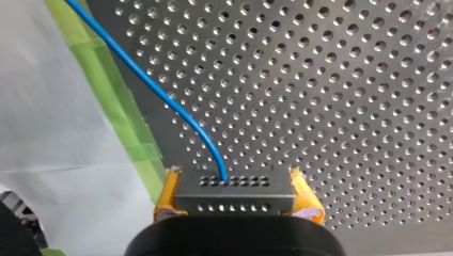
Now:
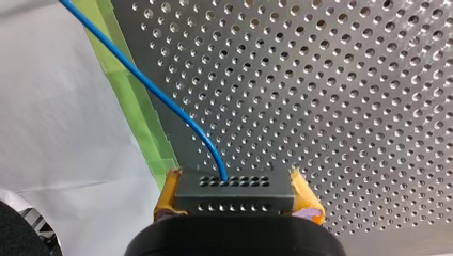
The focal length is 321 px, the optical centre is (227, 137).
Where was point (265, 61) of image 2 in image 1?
[253, 32]
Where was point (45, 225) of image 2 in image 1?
[26, 209]
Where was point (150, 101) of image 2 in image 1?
[122, 79]
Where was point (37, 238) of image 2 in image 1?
[18, 222]
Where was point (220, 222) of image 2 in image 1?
on the gripper
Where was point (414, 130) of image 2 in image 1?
[426, 117]
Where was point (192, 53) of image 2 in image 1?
[167, 22]
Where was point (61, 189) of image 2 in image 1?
[37, 173]
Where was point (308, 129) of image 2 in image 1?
[303, 113]
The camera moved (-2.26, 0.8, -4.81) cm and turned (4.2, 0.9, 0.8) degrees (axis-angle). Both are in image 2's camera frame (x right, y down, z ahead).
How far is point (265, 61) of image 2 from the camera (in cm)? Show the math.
Match in image 1: (253, 32)
Lens distortion: small
With the camera's turn undone = (253, 32) rotated by (-4.2, -0.9, -0.8) degrees = (246, 57)
Shift in x = 246 - 265 = -19 px
Pixels from centre = 246 - 227 = 19 px
Depth = (focal length · move right - pixels from centre · move ahead) / shift = (321 · (-2.26) - 19 · (-4.81)) / (-19) = (-725.46 - (-91.39)) / (-19) = -634.07 / (-19) = 33.4 cm
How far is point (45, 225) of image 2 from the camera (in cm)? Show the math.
Match in image 1: (26, 209)
Lens distortion: small
With the camera's turn undone = (26, 209) rotated by (-4.2, -0.9, -0.8) degrees = (16, 238)
Shift in x = 16 - 45 = -29 px
Pixels from centre = 16 - 227 = -211 px
Depth = (focal length · move right - pixels from centre · move ahead) / shift = (321 · (-2.26) - (-211) · (-4.81)) / (-29) = (-725.46 - 1014.91) / (-29) = -1740.37 / (-29) = 60.0 cm
